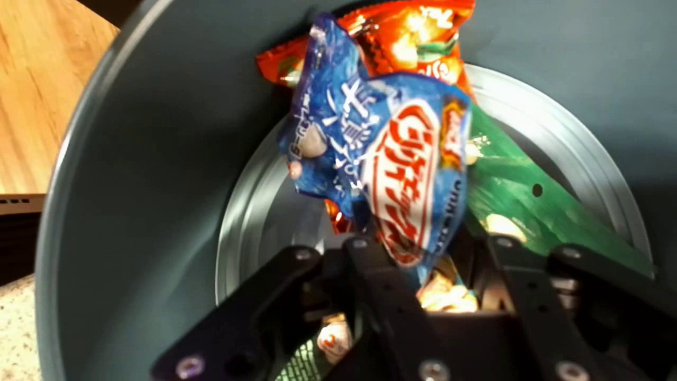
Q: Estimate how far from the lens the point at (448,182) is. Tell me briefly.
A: About 13 cm from the camera.
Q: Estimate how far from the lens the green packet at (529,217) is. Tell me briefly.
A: About 17 cm from the camera.
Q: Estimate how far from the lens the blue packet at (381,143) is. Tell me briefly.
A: About 14 cm from the camera.
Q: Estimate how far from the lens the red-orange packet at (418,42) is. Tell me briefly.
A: About 17 cm from the camera.
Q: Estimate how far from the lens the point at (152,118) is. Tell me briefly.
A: About 15 cm from the camera.
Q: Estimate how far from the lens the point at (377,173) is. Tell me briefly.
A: About 14 cm from the camera.
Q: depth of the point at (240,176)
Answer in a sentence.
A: That's 20 cm.
